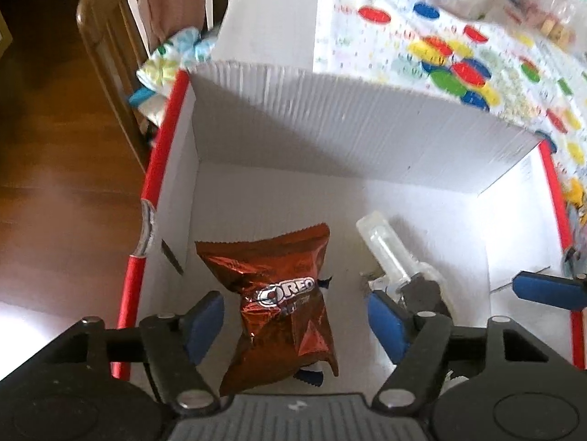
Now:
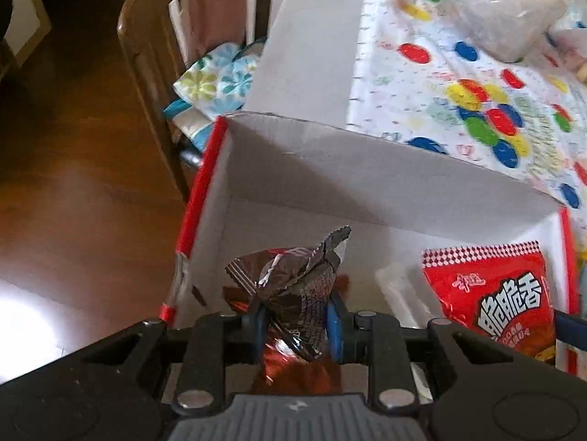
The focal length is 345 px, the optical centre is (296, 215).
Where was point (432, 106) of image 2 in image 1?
[396, 62]
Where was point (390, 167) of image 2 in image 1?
[358, 110]
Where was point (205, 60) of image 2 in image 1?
[166, 46]
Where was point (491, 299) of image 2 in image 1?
moved
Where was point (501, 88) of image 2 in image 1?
[464, 44]
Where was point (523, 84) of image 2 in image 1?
[487, 39]
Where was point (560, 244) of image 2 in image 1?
[543, 182]
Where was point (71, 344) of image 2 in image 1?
hidden
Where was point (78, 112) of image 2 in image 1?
[46, 119]
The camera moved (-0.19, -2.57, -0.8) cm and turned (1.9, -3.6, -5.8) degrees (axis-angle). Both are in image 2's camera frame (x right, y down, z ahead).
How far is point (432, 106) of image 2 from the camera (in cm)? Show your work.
Match in image 1: (396, 62)
Lens distortion: too large to triangulate
Depth ≈ 37.8 cm
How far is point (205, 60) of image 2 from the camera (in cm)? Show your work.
Match in image 1: (166, 46)
Lens distortion: too large to triangulate
Depth ≈ 60.8 cm
